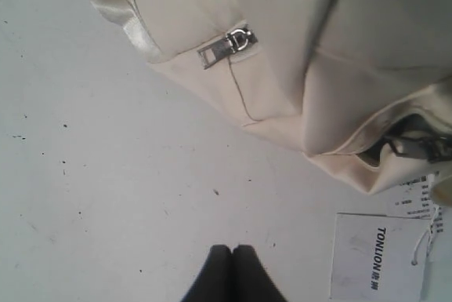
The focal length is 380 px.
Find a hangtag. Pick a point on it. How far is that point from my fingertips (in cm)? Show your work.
Where the fingertips would meet: at (231, 274), depth ~ 12.0 cm
Hangtag: at (374, 246), depth ~ 29.5 cm
Forward = object depth - fingertip depth = 29.5 - 12.0 = 17.5 cm
Right of the fingertips ~ 11.1 cm
Down from the fingertips ~ 2.5 cm
Total distance = sqrt(forward**2 + right**2 + down**2) = sqrt(17.5**2 + 11.1**2 + 2.5**2) = 20.9 cm
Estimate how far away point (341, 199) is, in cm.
29.0
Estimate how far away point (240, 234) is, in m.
0.296
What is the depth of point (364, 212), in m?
0.291
